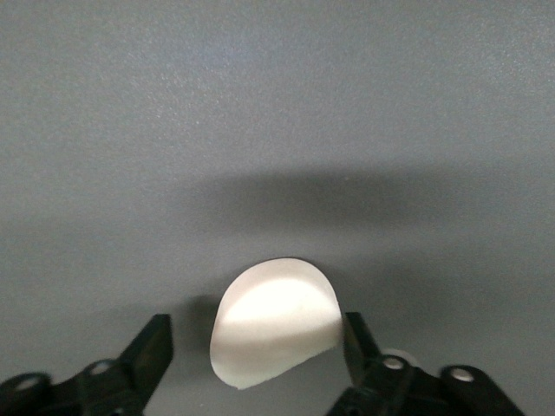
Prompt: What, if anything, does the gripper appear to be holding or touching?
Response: Apparently a smooth, white, rounded object

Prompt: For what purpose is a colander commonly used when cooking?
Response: Draining liquid from food

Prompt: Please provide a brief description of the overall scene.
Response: A plain grey surface fills most of the view, with soft, dark shadows across it. Near the bottom, a smooth, pale object with a rounded top is brightly lit, and the two black fingers of a gripper are visible on either side of it.

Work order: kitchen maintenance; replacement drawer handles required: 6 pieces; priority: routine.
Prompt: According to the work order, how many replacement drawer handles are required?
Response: The work order requires 6 replacement drawer handles.

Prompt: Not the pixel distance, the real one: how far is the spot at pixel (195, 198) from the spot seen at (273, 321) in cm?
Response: 7 centimetres.

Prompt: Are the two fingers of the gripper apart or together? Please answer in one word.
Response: Apart

